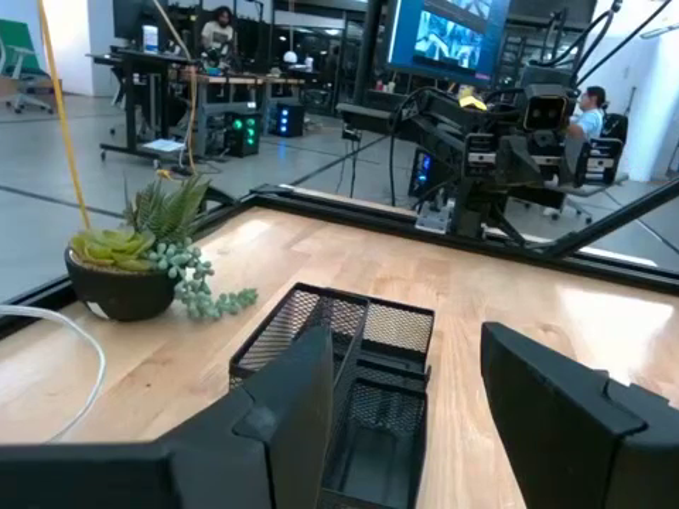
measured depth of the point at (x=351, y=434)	30.9 cm.
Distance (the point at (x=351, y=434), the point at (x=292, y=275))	28.2 cm.
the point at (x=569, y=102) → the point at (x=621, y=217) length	23.7 cm.
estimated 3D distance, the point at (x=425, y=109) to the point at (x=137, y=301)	63.6 cm.
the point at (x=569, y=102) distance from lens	53.6 cm.
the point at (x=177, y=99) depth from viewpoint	403.6 cm.
